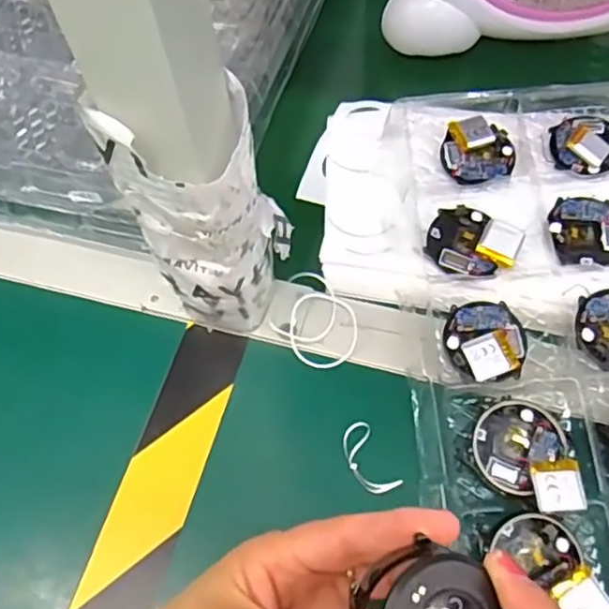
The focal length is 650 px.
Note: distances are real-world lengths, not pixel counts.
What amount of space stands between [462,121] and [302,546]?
0.265 metres

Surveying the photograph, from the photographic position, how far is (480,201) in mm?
371

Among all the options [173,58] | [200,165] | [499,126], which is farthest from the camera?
[499,126]

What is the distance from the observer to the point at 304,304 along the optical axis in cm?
39.0

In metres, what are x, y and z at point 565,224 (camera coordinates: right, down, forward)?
(0.147, -0.045, 0.361)

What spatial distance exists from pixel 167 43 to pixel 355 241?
184mm

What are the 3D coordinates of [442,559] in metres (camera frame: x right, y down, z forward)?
(0.042, 0.078, 0.199)

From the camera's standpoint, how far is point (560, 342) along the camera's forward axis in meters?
0.340

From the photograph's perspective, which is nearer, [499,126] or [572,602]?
[572,602]

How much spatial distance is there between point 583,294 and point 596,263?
23mm

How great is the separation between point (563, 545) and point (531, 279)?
135 millimetres

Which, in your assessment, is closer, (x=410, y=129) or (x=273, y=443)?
(x=410, y=129)

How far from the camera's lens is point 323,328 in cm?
38.3

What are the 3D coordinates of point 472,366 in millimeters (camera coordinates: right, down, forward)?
(86, 32, 330)

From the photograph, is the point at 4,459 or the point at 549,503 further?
the point at 4,459

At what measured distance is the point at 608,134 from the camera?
381 mm

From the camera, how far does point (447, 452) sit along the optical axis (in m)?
0.310

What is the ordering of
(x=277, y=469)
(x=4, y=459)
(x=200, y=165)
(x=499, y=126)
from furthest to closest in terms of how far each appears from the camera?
(x=4, y=459) > (x=277, y=469) > (x=499, y=126) > (x=200, y=165)

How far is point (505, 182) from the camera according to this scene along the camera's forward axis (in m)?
0.373

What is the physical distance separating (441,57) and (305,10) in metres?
0.110

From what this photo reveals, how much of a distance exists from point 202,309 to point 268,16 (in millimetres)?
220

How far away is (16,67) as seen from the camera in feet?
1.336

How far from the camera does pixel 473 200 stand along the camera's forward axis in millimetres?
372
